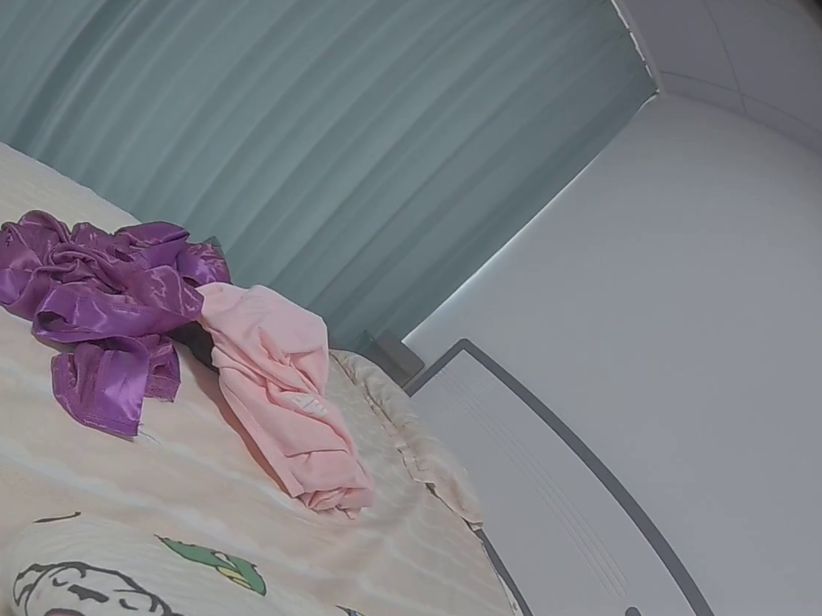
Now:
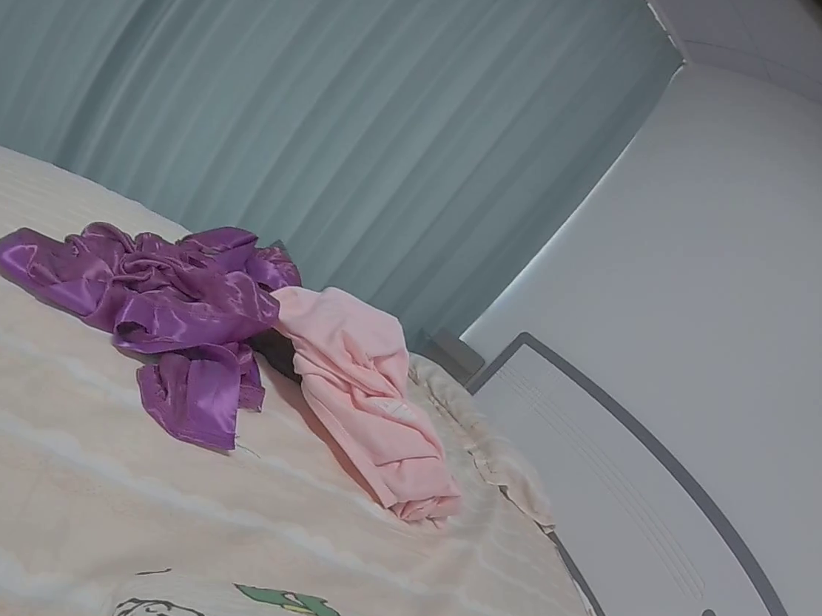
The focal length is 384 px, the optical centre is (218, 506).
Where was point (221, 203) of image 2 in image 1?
[174, 195]
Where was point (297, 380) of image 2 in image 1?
[216, 373]
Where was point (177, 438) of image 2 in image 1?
[82, 423]
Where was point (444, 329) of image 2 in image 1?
[387, 332]
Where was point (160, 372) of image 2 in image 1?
[74, 360]
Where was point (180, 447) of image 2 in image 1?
[84, 431]
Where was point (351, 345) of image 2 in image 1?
[267, 341]
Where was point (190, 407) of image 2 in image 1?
[97, 395]
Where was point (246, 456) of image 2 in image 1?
[148, 442]
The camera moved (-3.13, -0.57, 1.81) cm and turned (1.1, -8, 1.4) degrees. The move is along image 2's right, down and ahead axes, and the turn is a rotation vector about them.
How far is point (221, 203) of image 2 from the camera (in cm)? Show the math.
Match in image 1: (174, 195)
Lens distortion: too large to triangulate
Estimated depth: about 113.1 cm
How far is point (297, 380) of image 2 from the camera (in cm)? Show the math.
Match in image 1: (216, 373)
Lens distortion: small
Corrected for the turn = (216, 373) rotated by (-1.1, 8, -1.4) degrees = (267, 380)
Disparity in x = 267 - 297 = -30 px
Pixels from centre = 267 - 218 = 49 px
Depth = (focal length * move right - pixels from centre * move ahead) / disparity = (384 * (-3.13) - 49 * 1.81) / (-30) = (-1201.92 - 88.69) / (-30) = -1290.61 / (-30) = 43.0 cm
